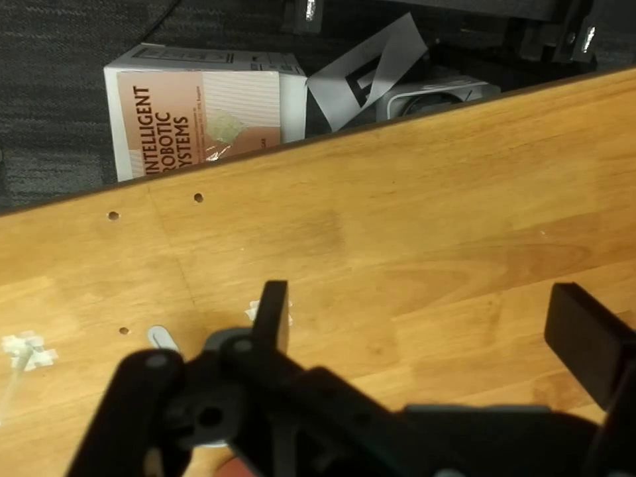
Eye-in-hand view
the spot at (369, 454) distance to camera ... 75 mm
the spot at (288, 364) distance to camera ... 108 mm
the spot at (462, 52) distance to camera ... 988 mm
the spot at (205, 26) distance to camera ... 1118 mm
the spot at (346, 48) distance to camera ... 1172 mm
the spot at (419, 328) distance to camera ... 566 mm
